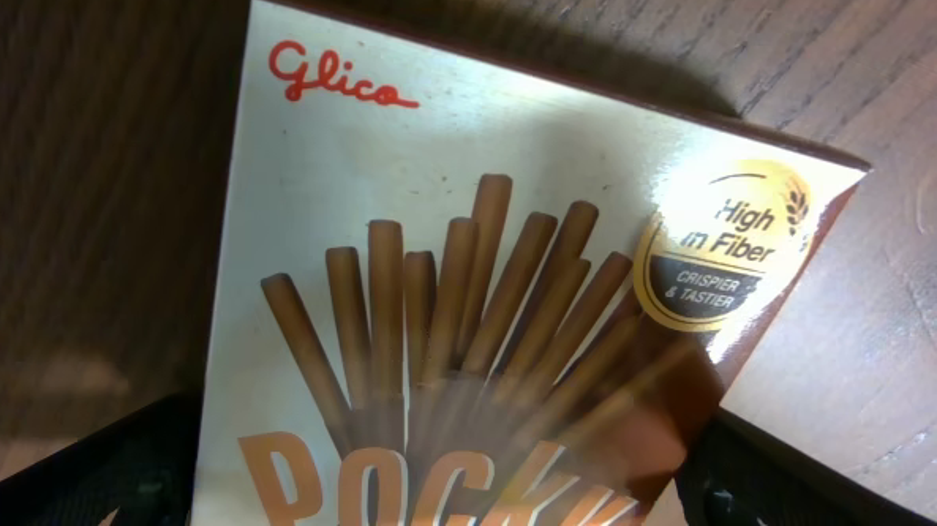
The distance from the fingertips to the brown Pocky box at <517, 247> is 4.3 cm.
